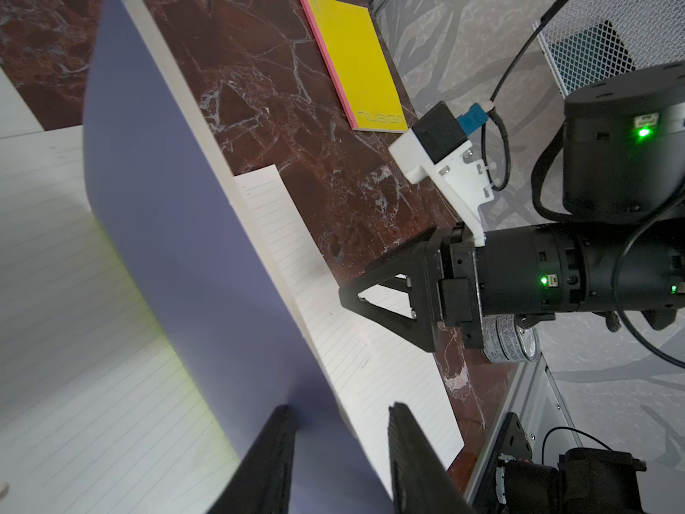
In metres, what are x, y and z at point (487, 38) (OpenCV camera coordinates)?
(0.260, -0.367, 0.515)

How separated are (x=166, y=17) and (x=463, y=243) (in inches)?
12.45

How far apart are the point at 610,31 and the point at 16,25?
0.63 meters

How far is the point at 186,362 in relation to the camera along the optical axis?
0.588ft

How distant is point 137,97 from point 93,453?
177mm

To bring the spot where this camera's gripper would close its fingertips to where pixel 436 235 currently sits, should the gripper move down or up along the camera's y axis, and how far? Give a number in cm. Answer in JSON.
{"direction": "up", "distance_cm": 6.4}

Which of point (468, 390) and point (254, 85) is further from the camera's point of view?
point (468, 390)

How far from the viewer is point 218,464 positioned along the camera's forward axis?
19.0cm

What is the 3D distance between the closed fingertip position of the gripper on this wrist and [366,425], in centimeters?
20.4

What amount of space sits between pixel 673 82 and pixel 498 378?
1.440ft

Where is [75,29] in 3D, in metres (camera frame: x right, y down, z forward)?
(-0.196, -0.156, 0.209)

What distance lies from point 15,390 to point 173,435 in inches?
3.14

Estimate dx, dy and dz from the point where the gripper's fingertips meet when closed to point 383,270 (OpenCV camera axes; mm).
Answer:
(29, -41, 108)

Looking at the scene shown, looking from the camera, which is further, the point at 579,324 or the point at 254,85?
the point at 579,324

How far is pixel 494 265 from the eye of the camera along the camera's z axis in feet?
0.62

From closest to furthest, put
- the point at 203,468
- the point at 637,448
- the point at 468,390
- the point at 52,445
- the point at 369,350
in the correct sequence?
the point at 52,445 < the point at 203,468 < the point at 369,350 < the point at 468,390 < the point at 637,448

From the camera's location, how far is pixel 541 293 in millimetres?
181

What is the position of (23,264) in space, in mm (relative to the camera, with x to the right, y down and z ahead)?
(-175, 4, 157)

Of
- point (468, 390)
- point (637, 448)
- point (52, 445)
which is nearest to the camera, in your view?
point (52, 445)

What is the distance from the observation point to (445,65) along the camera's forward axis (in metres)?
0.57

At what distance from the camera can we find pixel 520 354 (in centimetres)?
41.8

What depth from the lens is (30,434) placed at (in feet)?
0.47

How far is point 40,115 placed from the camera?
0.598 feet

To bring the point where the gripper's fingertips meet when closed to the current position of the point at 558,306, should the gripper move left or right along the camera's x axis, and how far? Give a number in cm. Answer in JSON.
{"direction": "right", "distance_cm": 13.7}

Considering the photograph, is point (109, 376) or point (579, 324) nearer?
point (109, 376)

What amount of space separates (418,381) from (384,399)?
0.06 meters

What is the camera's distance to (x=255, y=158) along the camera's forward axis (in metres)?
0.28
